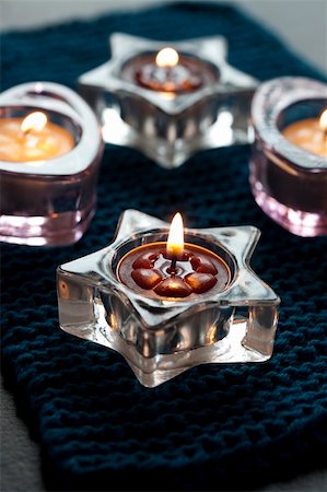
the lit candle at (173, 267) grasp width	3.9 cm
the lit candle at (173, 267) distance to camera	58.2 cm
